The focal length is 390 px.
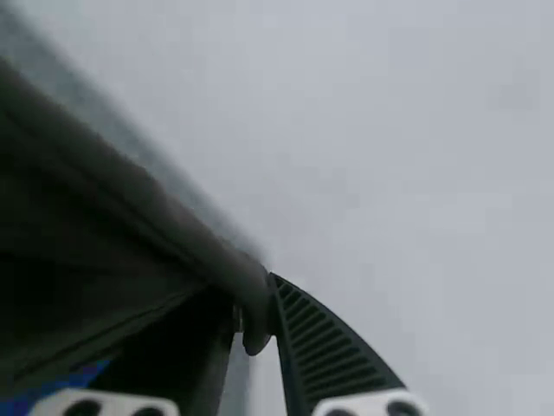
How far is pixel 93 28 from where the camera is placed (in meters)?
0.474

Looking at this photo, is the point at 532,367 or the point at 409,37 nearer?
the point at 409,37

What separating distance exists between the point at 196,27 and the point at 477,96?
12.56 inches

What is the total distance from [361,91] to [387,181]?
107 millimetres

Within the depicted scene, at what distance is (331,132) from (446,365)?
32.3 centimetres

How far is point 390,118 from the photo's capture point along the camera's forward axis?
0.431 metres

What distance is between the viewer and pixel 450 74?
0.406 metres

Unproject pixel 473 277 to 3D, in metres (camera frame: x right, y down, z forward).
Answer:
(0.219, 0.080, 0.455)

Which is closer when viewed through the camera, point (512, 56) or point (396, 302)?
point (512, 56)

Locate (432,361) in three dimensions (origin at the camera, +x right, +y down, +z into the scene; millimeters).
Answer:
(186, 193, 494)

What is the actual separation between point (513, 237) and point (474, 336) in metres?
0.130

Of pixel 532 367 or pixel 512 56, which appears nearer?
pixel 512 56

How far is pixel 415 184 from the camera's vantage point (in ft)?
1.473

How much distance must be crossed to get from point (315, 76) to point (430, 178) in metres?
0.173

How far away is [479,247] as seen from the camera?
0.446 metres

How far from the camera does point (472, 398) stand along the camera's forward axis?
48.9cm

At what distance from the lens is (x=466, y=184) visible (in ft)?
1.427

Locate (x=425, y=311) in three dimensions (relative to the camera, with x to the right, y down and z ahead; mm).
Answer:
(174, 128, 485)

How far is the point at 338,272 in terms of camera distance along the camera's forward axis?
50.6 cm

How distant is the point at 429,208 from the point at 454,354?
7.37 inches

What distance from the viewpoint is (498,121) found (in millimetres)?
410
